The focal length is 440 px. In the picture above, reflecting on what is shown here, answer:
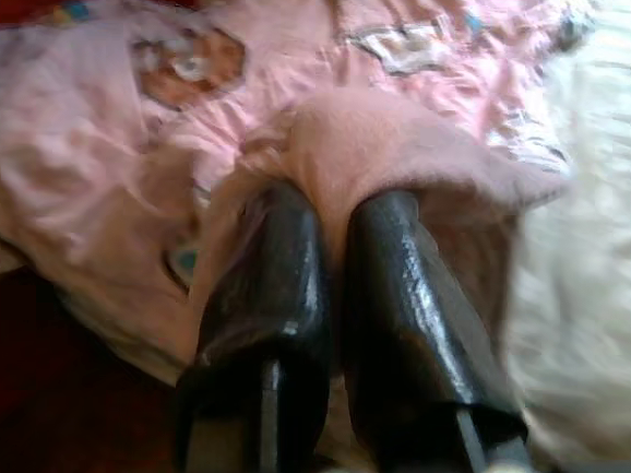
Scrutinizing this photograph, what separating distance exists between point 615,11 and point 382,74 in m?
0.514

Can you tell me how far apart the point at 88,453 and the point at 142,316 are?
564 millimetres

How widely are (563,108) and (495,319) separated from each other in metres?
0.361

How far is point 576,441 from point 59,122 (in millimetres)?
560

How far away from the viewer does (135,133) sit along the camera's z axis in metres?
0.457

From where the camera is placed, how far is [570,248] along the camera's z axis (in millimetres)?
443

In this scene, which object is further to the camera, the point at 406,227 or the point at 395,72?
the point at 395,72

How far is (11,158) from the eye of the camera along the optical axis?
435 millimetres

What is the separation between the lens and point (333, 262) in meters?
0.070

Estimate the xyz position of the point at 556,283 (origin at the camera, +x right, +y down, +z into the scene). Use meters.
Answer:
(0.231, 0.045, 0.420)

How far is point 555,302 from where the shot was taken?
40.9cm

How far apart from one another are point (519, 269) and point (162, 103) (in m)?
0.429

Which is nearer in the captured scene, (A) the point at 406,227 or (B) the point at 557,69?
(A) the point at 406,227

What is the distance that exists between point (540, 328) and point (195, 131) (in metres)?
0.400

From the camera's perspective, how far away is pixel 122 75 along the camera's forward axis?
1.631 ft

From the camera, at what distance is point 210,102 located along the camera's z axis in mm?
509

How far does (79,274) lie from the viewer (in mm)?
452

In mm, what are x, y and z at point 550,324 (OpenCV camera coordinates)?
(213, 80, 397)

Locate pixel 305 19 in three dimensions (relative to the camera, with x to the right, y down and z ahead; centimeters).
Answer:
(-1.6, -30.1, 59.7)

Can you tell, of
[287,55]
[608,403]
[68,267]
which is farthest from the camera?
[287,55]

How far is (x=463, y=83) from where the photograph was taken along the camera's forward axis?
61.0 cm

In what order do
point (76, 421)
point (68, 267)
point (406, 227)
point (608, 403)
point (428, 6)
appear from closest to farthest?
point (406, 227) → point (608, 403) → point (68, 267) → point (428, 6) → point (76, 421)

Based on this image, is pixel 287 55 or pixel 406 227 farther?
pixel 287 55
